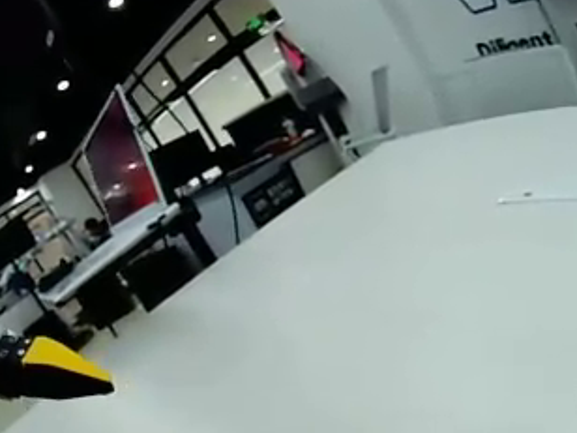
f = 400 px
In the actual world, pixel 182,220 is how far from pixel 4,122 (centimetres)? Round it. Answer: Roughly 358 centimetres.
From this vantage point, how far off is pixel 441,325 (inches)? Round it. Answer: Roughly 10 inches.
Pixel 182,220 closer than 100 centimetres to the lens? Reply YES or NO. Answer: YES.
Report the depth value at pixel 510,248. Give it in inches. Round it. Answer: Roughly 12 inches.
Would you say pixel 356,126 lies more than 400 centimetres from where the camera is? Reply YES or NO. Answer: NO.
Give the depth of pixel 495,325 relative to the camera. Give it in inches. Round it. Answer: Roughly 9 inches.
